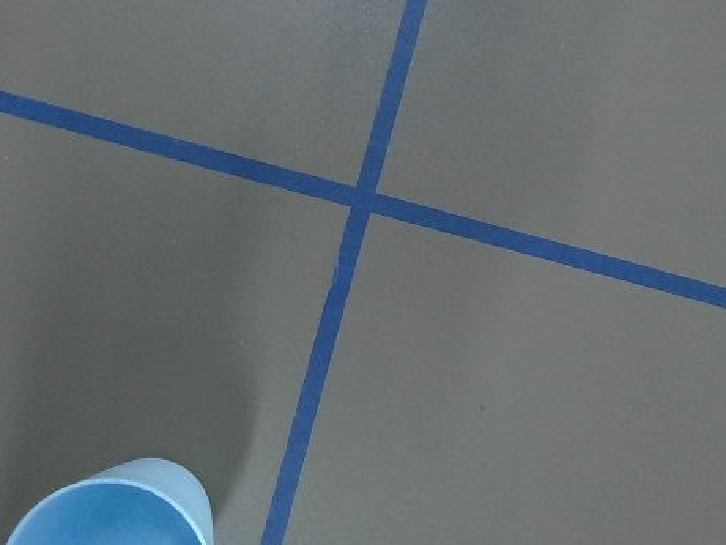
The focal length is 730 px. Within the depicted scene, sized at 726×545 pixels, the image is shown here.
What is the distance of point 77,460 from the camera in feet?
1.13

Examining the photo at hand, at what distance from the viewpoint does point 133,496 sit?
341mm

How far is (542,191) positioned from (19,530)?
0.915 ft

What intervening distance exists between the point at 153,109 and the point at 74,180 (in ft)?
0.17

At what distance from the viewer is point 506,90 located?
37.5 cm

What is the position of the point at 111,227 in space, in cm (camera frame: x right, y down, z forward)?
(-12.2, -2.2, 34.9)

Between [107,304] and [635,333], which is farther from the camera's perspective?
[635,333]

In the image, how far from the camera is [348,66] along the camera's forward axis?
14.39 inches

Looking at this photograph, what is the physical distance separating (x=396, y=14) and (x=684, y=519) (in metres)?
0.30

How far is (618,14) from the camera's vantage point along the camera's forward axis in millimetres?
383

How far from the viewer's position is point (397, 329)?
36.4 centimetres

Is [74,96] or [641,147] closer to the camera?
[74,96]

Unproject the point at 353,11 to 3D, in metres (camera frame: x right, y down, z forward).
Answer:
(-0.005, -0.133, 0.367)

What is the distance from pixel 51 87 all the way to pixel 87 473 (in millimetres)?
187

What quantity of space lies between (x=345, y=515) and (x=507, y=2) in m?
0.27

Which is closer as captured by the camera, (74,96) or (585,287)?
(74,96)

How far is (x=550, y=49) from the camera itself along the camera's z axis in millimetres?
378

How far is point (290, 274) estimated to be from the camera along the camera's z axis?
1.178ft

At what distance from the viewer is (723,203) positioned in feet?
1.27

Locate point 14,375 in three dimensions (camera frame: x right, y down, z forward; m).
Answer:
(-0.165, 0.049, 0.342)
